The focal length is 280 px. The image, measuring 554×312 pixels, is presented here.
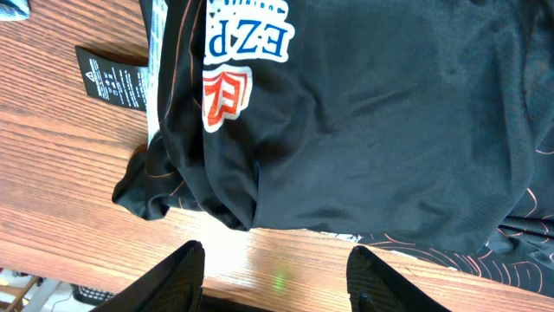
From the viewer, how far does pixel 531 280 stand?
237mm

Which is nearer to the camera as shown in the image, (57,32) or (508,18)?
(508,18)

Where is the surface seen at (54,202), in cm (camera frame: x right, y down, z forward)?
(-19.1, 3.9, 23.9)

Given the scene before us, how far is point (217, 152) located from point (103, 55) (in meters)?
0.084

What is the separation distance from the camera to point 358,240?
215 millimetres

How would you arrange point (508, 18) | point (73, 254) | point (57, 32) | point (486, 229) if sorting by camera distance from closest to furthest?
point (508, 18), point (57, 32), point (486, 229), point (73, 254)

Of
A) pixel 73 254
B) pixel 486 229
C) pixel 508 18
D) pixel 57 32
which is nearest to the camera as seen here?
pixel 508 18

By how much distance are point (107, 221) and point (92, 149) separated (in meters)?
0.086

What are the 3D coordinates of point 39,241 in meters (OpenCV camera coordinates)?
(-0.244, 0.086, 0.284)

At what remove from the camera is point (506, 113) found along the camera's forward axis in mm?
137

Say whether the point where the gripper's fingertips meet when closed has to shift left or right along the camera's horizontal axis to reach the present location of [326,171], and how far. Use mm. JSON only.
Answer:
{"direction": "right", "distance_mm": 28}

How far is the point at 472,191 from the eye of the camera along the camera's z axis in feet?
0.528

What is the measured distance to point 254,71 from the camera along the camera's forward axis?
0.129 metres

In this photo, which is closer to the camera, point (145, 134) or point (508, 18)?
point (508, 18)

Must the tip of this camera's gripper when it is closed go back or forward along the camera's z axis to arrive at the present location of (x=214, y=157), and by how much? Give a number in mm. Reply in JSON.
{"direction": "forward", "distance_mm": 43}

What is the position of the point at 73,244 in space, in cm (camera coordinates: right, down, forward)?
(-20.8, 8.9, 28.2)

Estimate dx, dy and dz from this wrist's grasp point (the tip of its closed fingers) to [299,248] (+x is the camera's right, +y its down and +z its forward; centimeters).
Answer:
(2.1, 4.8, 15.6)

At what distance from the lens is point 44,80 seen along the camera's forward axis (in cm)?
16.3

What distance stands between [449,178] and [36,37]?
23.8 cm

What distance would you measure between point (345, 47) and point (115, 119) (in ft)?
0.476

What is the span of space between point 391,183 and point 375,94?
2.22 inches

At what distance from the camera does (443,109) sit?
0.139 metres

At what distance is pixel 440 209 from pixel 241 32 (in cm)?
15.2

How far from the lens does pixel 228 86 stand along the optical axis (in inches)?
5.07

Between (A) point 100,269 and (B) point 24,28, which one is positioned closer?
(B) point 24,28

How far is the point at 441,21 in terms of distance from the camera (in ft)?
0.390

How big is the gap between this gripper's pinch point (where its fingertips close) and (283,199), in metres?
0.067
